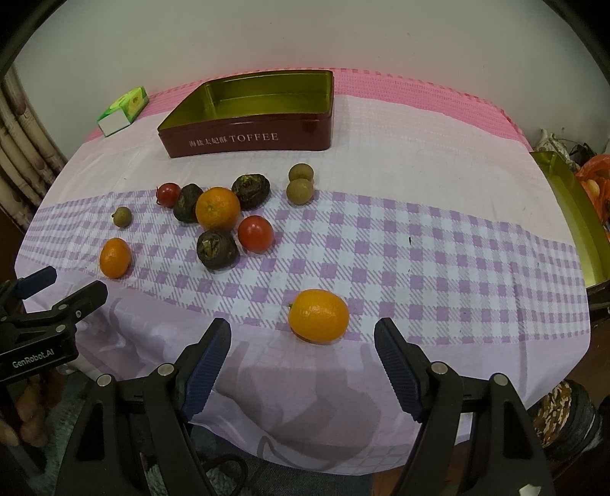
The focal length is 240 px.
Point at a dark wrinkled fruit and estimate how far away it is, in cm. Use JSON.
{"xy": [251, 188], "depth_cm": 21.2}
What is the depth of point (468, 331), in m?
0.159
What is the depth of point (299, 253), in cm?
20.1
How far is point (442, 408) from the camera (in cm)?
5.2
